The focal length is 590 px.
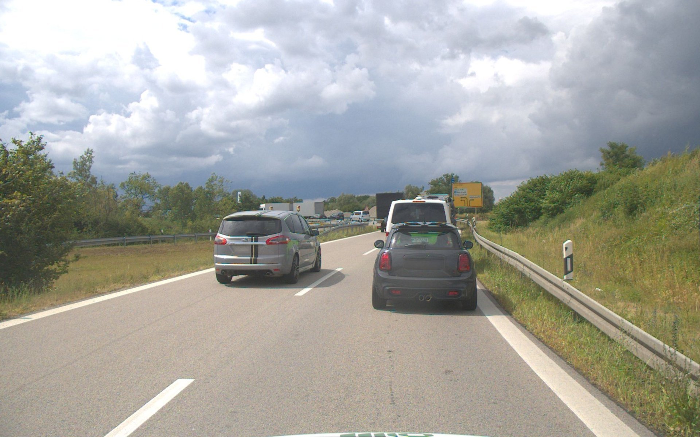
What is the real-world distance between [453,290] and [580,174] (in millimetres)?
43275

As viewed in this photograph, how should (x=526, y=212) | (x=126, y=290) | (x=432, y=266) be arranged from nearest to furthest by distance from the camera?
(x=432, y=266)
(x=126, y=290)
(x=526, y=212)

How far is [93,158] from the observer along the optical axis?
67.6m

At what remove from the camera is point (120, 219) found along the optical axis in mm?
59792

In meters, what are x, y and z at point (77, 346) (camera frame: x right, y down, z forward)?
(-3.27, 1.48, 6.90)

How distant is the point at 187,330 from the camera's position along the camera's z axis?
7903mm

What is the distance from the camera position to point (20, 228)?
1636 centimetres

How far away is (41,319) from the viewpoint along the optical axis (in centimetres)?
887

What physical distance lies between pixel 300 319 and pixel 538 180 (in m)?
53.1

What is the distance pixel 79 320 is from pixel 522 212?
51.2 m

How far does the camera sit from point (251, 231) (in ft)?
40.4

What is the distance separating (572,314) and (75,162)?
223 ft

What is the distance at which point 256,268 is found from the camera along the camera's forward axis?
39.6ft

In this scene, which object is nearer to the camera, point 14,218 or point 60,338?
point 60,338

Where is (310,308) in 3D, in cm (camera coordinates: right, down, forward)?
(-74, 148, 968)

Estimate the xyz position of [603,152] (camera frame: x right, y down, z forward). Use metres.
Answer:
(27.09, -6.48, 64.40)

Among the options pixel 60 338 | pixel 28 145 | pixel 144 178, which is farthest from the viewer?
pixel 144 178

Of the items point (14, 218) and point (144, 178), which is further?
point (144, 178)

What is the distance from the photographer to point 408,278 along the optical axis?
9411 millimetres

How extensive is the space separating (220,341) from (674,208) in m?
18.5

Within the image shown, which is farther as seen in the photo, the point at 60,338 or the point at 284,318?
the point at 284,318

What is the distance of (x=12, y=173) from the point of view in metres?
16.7

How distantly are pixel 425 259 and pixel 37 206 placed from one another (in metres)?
13.2
